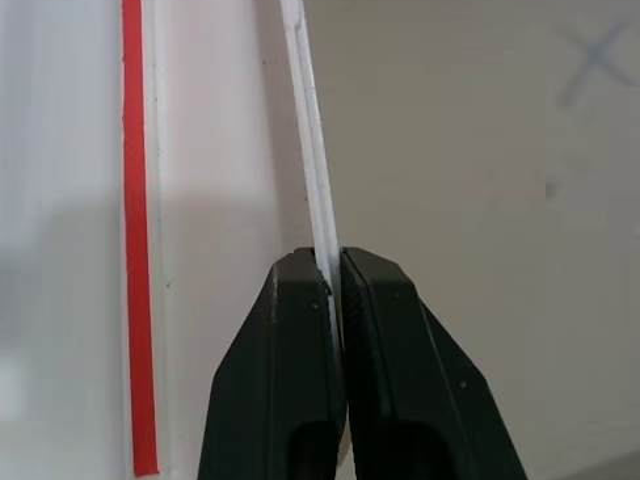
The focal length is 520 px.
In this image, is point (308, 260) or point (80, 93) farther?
point (80, 93)

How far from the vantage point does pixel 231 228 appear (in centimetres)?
12.2

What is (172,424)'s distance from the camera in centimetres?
10.9

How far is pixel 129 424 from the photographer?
108 millimetres

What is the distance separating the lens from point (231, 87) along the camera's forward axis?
5.29 inches

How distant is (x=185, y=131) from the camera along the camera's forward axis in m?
0.13

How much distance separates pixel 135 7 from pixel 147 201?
0.201 ft

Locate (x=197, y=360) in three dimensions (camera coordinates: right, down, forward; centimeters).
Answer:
(-2.7, 2.7, 11.3)

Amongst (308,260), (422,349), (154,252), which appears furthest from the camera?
(154,252)

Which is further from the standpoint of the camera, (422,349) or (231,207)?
(231,207)

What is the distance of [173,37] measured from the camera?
14.2 cm

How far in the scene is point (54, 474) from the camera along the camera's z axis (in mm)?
106

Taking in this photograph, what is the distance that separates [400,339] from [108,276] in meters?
0.08

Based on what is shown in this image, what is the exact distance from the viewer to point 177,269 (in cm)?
11.9

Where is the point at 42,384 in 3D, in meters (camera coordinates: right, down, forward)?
(-0.060, 0.032, 0.109)

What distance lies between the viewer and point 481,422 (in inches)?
2.45

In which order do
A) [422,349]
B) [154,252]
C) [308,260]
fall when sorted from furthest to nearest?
[154,252]
[308,260]
[422,349]

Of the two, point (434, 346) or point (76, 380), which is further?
point (76, 380)

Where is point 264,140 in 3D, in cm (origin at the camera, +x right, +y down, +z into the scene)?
(-1.4, -2.5, 12.8)

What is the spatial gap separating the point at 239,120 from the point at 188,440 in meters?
0.08

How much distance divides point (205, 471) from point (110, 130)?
9.9 centimetres

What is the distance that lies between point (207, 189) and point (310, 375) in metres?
0.07

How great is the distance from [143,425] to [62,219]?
0.05 metres
